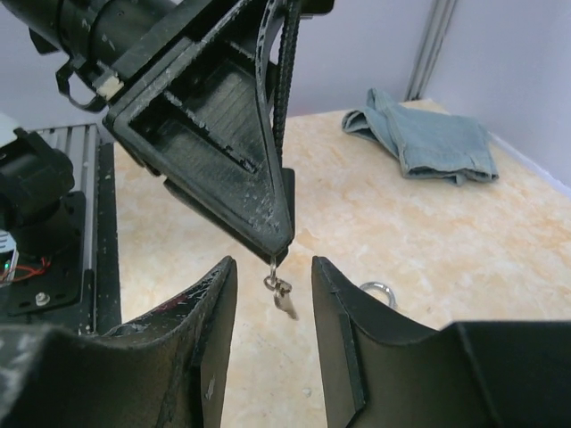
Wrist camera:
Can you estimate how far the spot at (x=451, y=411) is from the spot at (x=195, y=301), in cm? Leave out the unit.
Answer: 7.0
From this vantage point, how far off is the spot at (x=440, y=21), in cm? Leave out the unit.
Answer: 74.3
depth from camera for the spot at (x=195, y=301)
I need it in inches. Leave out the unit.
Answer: 3.7
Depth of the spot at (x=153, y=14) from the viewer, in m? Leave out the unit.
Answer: 0.161
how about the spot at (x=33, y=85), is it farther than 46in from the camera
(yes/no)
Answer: no
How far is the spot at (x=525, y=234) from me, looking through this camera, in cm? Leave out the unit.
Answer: 51.1
